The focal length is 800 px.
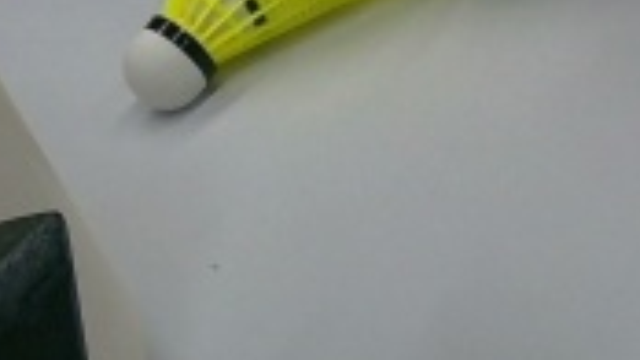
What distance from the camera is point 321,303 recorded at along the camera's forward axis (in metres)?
0.19

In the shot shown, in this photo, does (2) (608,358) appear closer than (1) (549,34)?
Yes

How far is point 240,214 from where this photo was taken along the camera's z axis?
8.90 inches

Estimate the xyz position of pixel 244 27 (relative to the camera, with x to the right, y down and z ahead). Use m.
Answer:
(-0.024, -0.050, 0.278)

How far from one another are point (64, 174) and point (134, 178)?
2.8 centimetres

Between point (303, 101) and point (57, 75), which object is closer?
point (303, 101)

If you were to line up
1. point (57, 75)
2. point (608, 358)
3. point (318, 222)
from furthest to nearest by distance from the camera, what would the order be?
1. point (57, 75)
2. point (318, 222)
3. point (608, 358)

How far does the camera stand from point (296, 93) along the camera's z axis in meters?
0.27

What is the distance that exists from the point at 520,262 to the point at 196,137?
0.12 m

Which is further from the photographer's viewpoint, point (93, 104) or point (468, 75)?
point (93, 104)

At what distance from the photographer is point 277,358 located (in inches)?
7.12

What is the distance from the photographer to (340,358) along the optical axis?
6.91 inches

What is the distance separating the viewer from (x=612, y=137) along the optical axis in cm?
20.8

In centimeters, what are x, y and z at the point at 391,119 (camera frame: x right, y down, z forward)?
(2.2, -1.8, 24.2)

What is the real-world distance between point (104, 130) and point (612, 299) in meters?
0.18

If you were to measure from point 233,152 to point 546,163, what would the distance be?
0.314 ft

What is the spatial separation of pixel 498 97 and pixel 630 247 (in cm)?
7.3

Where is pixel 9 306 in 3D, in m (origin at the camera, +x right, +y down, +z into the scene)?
(-0.032, 0.013, 0.085)

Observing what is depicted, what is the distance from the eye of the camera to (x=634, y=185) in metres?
0.19

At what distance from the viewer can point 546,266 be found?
0.590 ft

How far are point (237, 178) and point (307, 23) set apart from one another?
8.7cm

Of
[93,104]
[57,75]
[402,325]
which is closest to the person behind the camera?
[402,325]

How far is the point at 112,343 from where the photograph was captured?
0.17 metres
